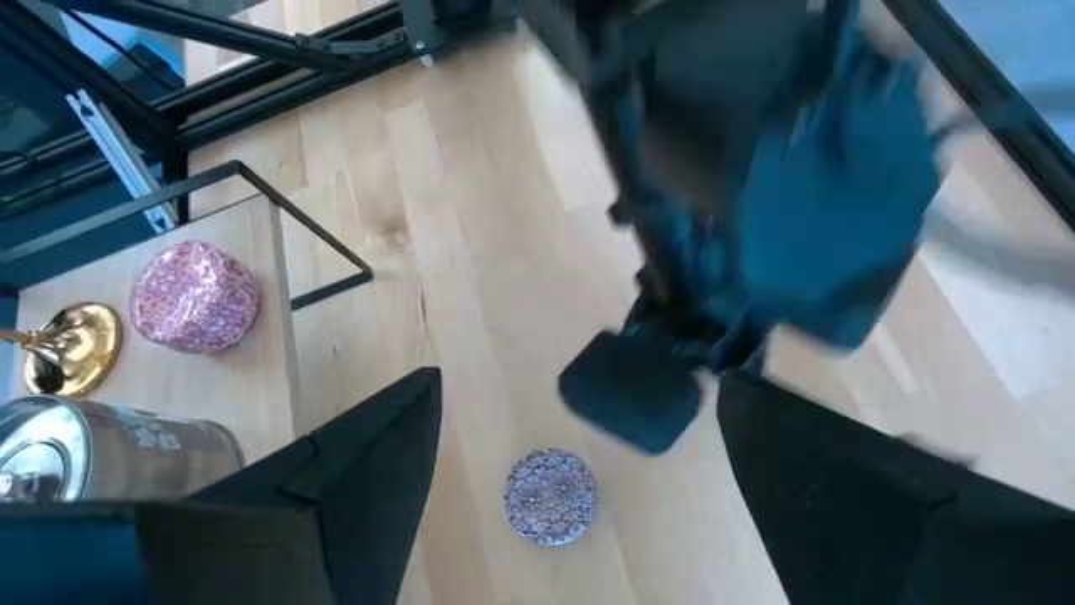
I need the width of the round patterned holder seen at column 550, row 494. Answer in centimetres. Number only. 6.2
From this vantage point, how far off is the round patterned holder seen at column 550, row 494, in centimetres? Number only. 36.6
